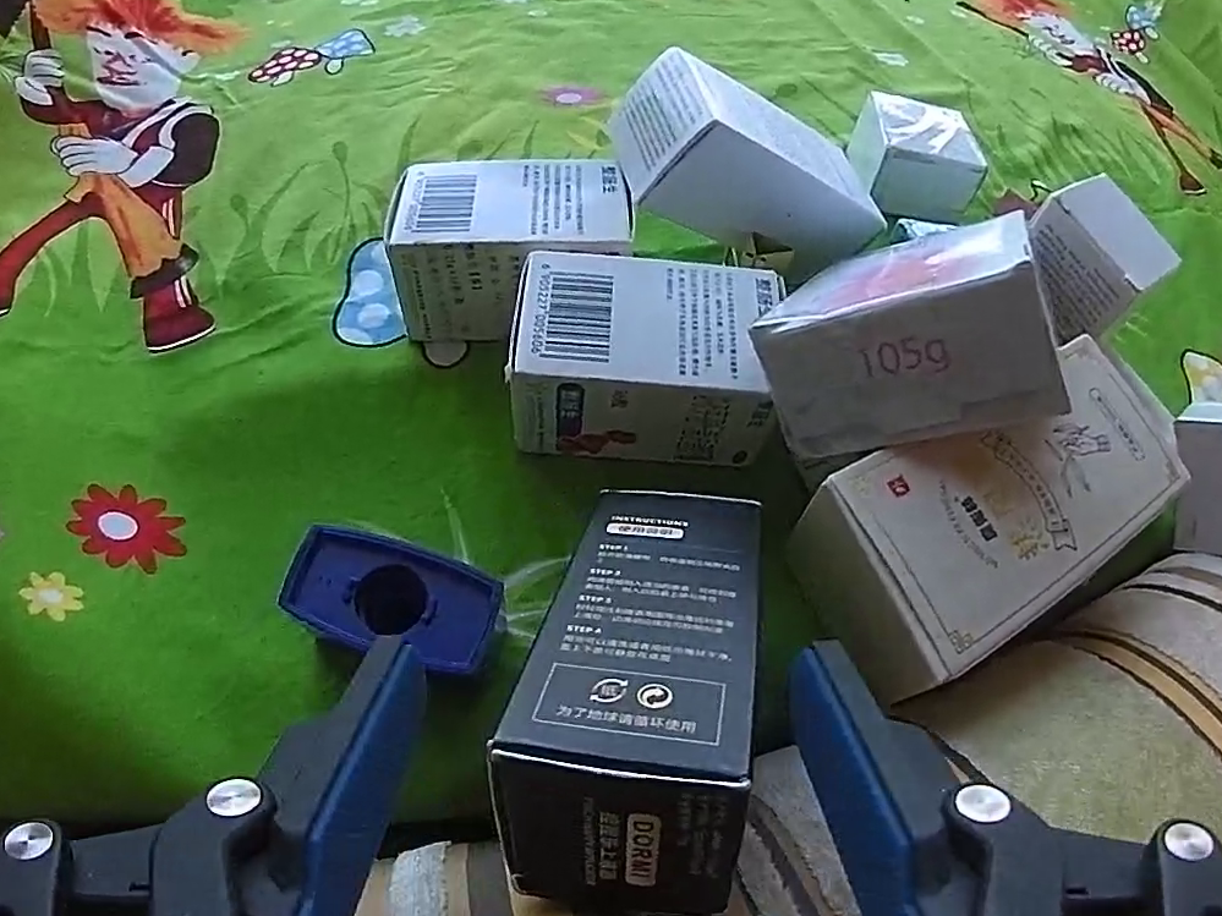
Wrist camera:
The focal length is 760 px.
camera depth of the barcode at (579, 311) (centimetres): 18
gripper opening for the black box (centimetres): 4
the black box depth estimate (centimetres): 10
